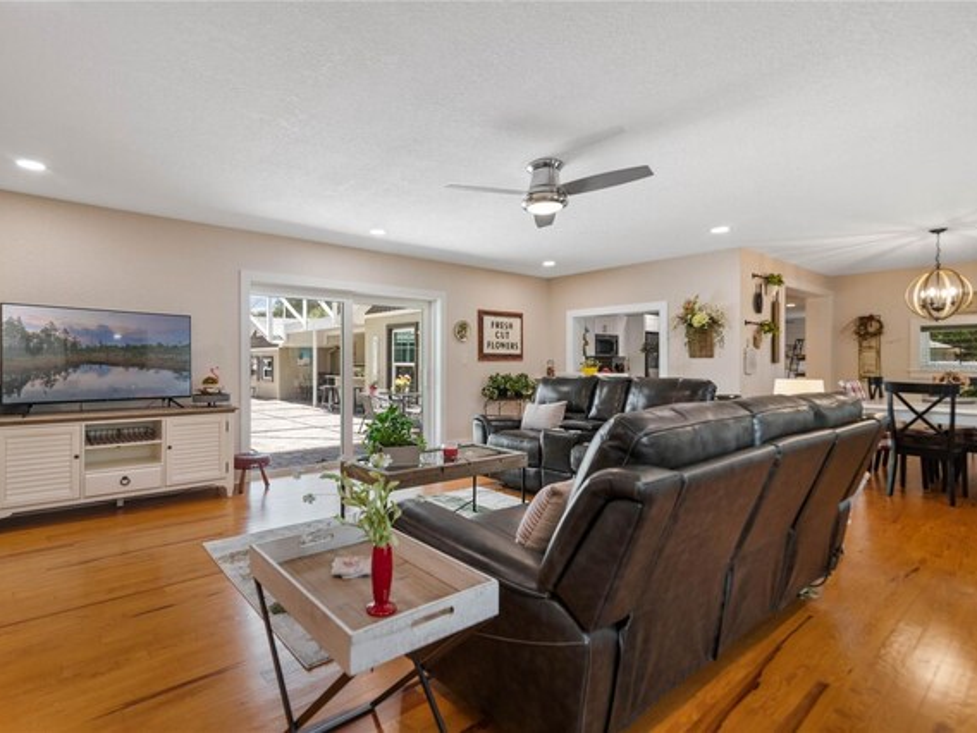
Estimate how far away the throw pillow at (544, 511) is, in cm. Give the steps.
Opposite edges: (569, 479), (534, 550)
Actual size ≈ 26.9 cm
Size in pixels = sqrt((569 - 534)^2 + (550 - 479)^2) = 79 px
Focal length ≈ 530 px
Depth = focal length * actual size / size in pixels = 530 * 26.9 / 79 = 180.5 cm
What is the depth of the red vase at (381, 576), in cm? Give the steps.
Opposite edges: (381, 544), (381, 618)
Actual size ≈ 19.2 cm
Size in pixels = 618 - 544 = 74 px
Depth = focal length * actual size / size in pixels = 530 * 19.2 / 74 = 137.5 cm
